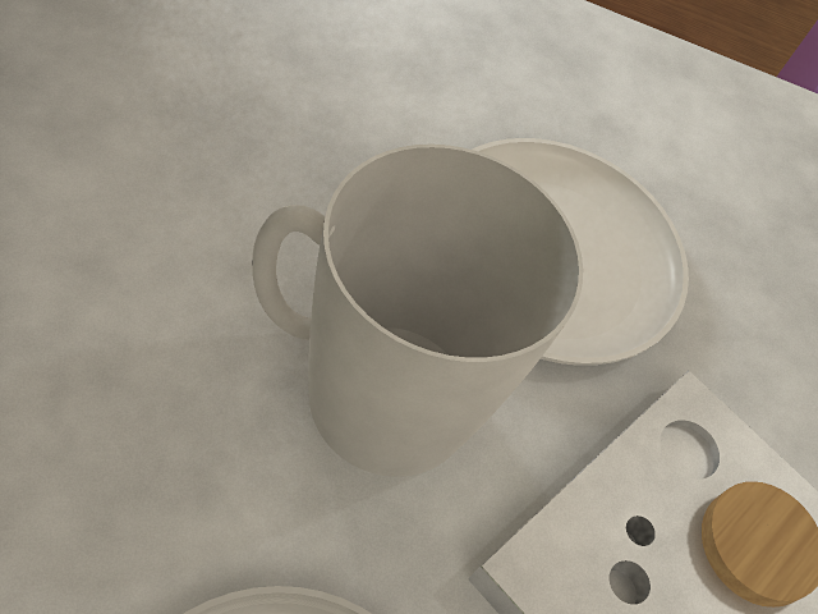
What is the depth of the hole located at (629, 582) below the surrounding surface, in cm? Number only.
1.4
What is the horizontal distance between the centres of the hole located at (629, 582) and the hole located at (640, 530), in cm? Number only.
2.4
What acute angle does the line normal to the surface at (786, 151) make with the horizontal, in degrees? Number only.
90
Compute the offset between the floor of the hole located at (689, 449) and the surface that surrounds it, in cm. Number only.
0.5
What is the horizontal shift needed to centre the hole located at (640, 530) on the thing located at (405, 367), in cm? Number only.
12.3
